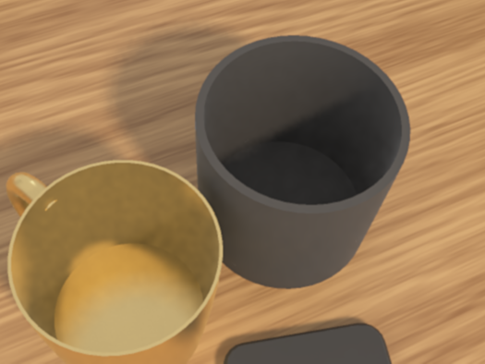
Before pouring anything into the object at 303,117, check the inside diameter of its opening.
80 mm
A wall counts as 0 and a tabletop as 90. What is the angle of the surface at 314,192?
90 deg
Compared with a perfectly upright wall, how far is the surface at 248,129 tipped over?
2 deg
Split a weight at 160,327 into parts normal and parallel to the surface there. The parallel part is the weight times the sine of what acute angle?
0 deg
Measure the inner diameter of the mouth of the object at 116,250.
75 mm
